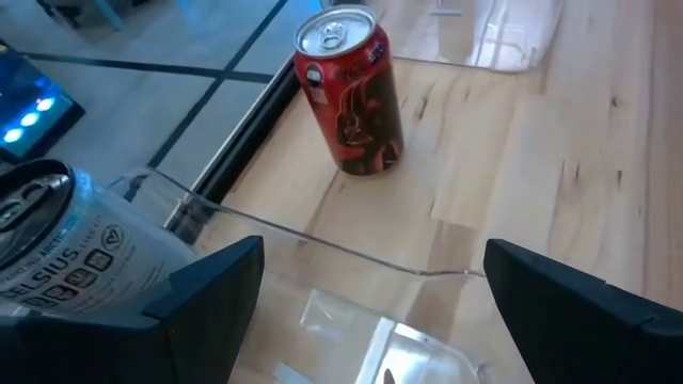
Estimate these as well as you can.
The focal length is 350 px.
How much do I need to move up or down, in my own frame, to center the gripper on the red can @ column 350, row 91?
Answer: 0.043 m up
After going 0.08 m forward, am I still short of the red can @ column 350, row 91?
Answer: yes
Based on this wrist cam shot, is the silver can @ column 53, row 245 left of where the TCP is now?
Answer: yes
